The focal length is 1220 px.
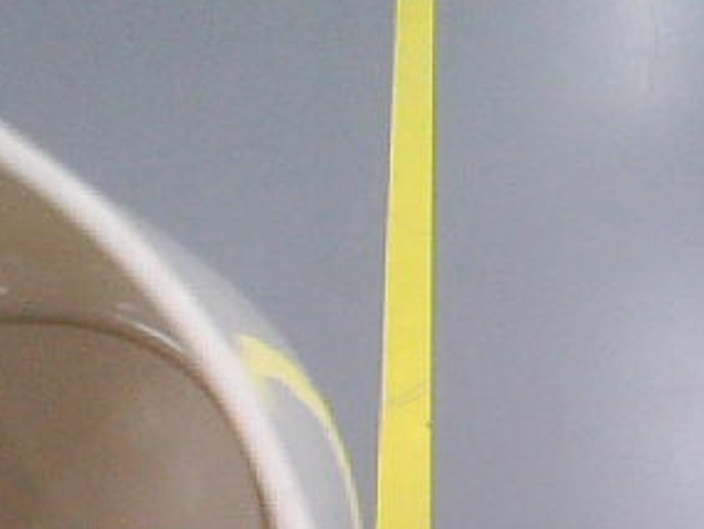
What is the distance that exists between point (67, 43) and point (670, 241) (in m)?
0.850

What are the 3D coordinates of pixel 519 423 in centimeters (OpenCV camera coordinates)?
(17.5, 16.6, 126.9)

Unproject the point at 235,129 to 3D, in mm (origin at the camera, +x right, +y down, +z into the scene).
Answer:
(-147, -171, 1568)

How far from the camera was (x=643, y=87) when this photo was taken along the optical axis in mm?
1578

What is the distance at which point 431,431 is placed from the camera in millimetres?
1270

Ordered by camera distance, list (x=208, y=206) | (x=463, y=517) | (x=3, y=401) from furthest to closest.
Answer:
1. (x=208, y=206)
2. (x=463, y=517)
3. (x=3, y=401)

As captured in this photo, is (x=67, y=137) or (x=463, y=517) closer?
(x=463, y=517)

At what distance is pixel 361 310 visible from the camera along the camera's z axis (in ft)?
4.494

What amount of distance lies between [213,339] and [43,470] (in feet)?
0.308

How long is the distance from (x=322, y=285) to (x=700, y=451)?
44.9 cm

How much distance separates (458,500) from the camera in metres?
1.218

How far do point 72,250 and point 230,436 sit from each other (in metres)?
0.042

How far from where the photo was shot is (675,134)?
152.3cm

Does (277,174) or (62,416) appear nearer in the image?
(62,416)

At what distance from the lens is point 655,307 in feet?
4.439

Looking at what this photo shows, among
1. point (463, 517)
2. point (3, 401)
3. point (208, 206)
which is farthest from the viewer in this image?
point (208, 206)

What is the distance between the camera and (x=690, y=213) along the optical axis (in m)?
1.439

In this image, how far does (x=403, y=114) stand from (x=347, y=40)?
0.163 m

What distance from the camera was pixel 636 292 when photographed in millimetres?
1370

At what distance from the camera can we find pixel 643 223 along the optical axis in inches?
56.40

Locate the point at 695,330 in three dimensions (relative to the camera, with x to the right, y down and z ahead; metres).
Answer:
(0.373, 0.072, 1.331)

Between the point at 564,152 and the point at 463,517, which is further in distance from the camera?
the point at 564,152

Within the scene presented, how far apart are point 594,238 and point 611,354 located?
165 millimetres
